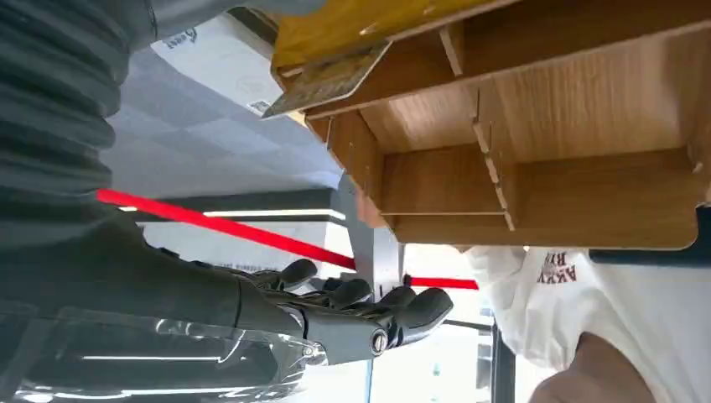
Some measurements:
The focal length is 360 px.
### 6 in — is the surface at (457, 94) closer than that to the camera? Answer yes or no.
No

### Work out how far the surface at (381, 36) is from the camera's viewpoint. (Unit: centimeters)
Somewhere near 16.9 cm.

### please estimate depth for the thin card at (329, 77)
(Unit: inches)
Roughly 6.7 in from the viewpoint.

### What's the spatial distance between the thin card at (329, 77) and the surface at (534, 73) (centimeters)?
That's roughly 12.0 cm.

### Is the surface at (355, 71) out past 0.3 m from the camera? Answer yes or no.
No

